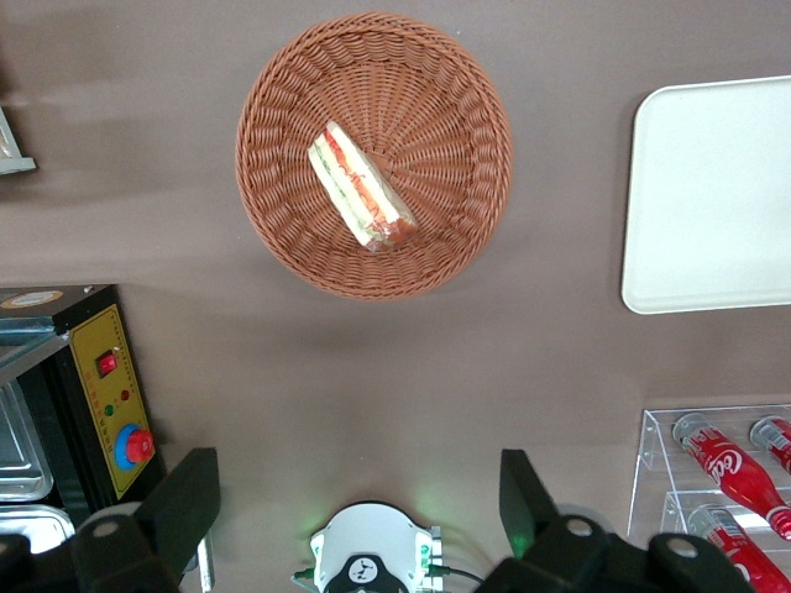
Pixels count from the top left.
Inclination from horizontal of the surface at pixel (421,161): 3°
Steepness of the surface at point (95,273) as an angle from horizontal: 0°
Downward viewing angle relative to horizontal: 71°
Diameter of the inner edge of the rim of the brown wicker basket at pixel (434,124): 27 centimetres
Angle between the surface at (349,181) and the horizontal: 42°
